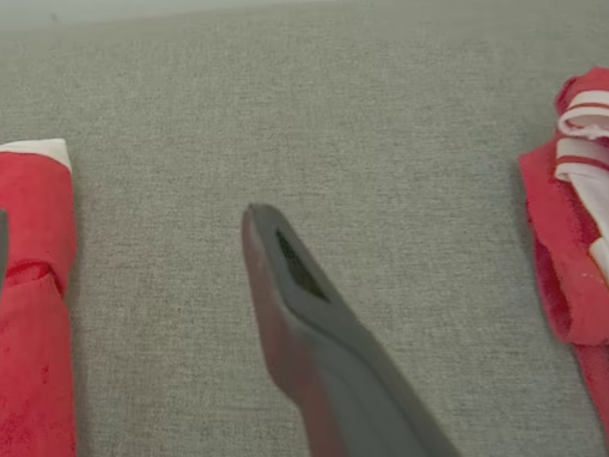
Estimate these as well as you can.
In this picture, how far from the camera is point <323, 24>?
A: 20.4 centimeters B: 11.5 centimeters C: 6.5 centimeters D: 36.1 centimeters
D
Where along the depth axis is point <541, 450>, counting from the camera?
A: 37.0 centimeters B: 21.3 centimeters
B
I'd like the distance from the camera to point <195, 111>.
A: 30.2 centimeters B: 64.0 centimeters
A
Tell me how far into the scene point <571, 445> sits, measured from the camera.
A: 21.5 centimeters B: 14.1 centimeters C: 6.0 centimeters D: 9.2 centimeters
A
